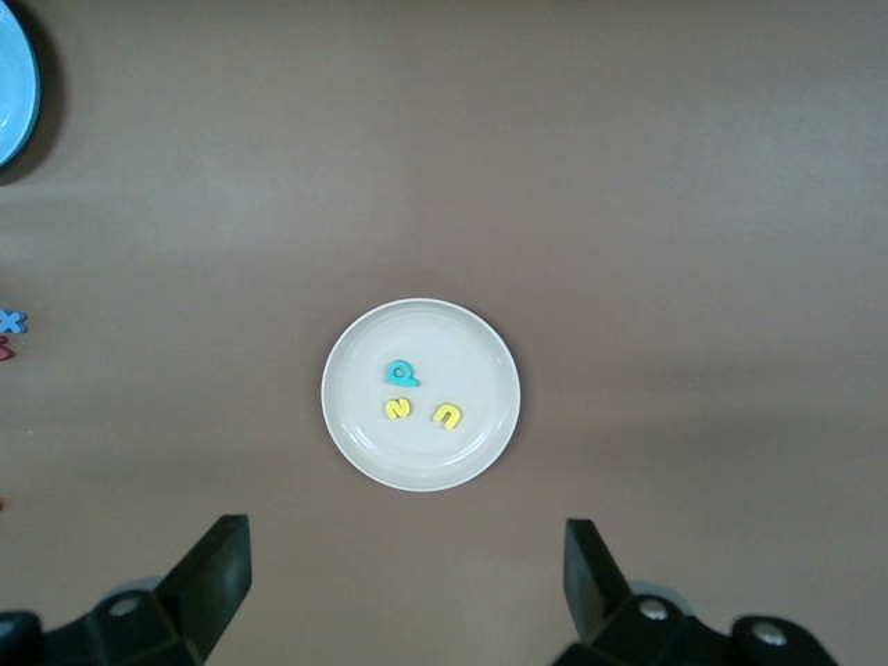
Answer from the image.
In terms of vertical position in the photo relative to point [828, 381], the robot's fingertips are further down.
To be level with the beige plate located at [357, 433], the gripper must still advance 0.387 metres.
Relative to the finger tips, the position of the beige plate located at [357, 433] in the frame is higher.
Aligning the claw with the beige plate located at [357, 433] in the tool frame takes 0.079 metres left and 0.087 metres down.
